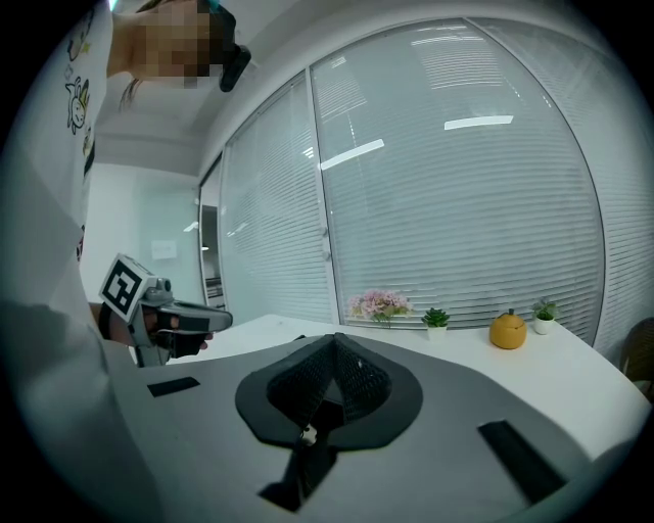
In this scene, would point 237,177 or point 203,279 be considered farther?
point 203,279

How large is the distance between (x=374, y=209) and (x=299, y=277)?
42.8 centimetres

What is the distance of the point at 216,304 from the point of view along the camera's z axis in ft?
5.739

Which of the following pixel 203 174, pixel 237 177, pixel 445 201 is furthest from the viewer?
pixel 203 174

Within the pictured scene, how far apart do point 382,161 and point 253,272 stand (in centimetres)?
89.1

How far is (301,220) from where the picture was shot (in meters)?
0.672

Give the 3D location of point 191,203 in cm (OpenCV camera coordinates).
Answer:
(-185.2, -71.6, 157.0)

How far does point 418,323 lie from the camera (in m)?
0.421

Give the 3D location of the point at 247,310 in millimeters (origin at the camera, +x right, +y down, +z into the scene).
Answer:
(-574, 364, 959)

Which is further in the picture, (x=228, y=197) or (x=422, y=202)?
(x=228, y=197)

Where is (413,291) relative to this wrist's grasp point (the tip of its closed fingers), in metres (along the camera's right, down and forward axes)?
(0.267, 0.055, 0.339)

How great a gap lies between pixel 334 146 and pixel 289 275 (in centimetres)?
61.9

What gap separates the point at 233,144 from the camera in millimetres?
1128

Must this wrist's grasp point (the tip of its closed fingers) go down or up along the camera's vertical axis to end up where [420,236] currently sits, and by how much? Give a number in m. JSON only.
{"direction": "up", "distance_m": 0.118}

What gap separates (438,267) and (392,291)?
6.22 inches

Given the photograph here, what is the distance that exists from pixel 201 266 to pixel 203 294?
1.228ft

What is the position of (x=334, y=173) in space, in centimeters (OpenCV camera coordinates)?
(1.6, -34.5, 58.2)

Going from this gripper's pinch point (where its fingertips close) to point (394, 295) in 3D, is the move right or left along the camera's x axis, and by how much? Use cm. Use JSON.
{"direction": "right", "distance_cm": 19.7}

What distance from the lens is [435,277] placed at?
408 mm

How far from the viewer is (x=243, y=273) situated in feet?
3.159

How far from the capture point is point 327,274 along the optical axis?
59.3 cm

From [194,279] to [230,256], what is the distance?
1101 mm

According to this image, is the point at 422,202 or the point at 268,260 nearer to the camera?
the point at 422,202

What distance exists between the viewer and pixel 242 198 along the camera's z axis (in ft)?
3.181

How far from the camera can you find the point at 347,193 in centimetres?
55.7

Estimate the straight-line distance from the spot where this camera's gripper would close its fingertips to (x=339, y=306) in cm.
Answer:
49.8

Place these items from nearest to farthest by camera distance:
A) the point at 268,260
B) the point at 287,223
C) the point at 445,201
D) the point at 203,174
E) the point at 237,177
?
the point at 445,201
the point at 287,223
the point at 268,260
the point at 237,177
the point at 203,174
